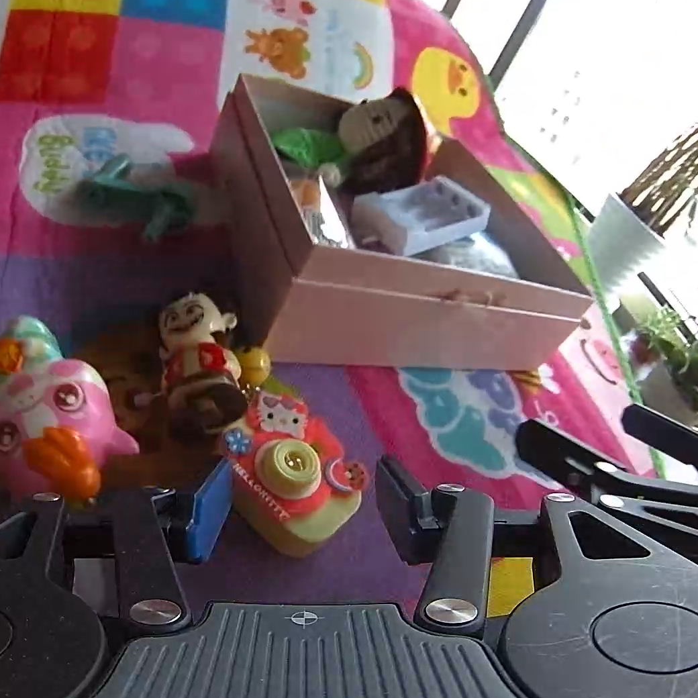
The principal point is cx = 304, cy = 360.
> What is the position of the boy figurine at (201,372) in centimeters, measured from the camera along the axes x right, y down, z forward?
(-3.6, 1.0, 17.9)
